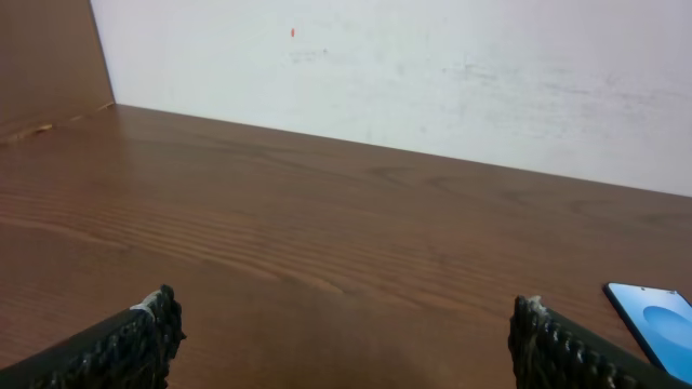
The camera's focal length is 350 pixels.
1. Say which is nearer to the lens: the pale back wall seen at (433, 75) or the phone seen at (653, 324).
the phone
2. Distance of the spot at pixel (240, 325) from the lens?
28.3cm
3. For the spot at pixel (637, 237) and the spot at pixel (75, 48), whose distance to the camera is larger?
the spot at pixel (75, 48)
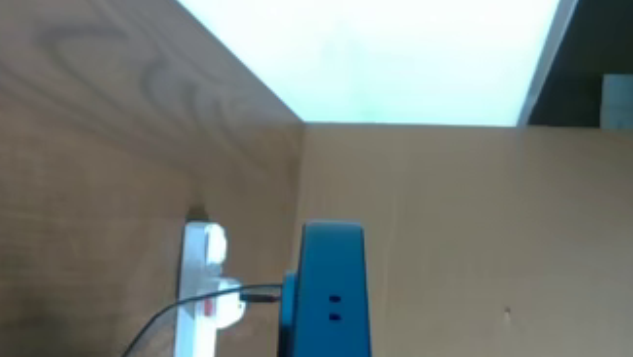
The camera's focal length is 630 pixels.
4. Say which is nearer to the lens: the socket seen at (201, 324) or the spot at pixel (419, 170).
the socket seen at (201, 324)
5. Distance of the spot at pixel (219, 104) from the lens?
74.9cm
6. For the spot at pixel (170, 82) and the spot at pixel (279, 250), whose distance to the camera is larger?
the spot at pixel (279, 250)
